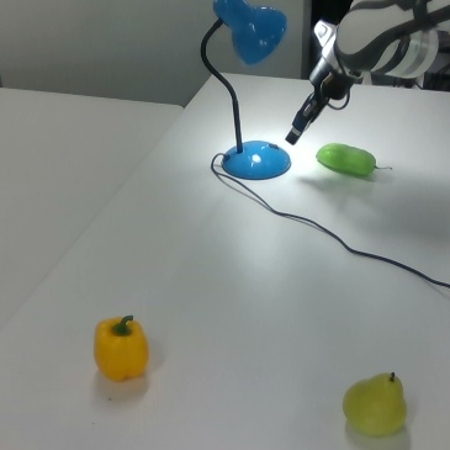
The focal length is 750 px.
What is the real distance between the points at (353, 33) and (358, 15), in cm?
2.9
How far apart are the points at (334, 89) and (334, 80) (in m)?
0.017
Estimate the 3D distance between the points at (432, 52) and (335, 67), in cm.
16.8
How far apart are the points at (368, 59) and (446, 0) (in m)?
0.144
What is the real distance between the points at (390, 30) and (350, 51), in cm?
6.9
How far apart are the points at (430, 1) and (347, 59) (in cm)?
15.5
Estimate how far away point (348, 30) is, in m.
1.152
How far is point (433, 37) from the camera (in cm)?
120.4
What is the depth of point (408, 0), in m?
1.089
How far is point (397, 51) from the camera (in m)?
1.161
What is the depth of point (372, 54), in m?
1.141
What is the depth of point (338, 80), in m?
1.320
